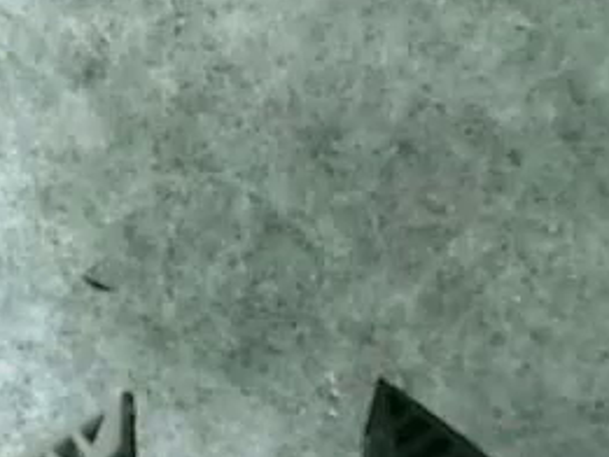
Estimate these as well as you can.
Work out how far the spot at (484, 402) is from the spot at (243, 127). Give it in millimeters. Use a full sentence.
The spot at (484, 402) and the spot at (243, 127) sit about 47 millimetres from each other.

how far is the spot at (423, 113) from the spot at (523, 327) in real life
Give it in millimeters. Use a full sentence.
From the spot at (523, 327) to the spot at (423, 113) it is 31 millimetres.

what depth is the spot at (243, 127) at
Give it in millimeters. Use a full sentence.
In this image, the depth of the spot at (243, 127) is roughly 135 millimetres.

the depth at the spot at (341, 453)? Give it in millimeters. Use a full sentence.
As far as I can tell, the spot at (341, 453) is 138 millimetres from the camera.

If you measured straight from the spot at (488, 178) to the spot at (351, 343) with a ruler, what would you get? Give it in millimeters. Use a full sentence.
The 3D distance between the spot at (488, 178) and the spot at (351, 343) comes to 28 millimetres.

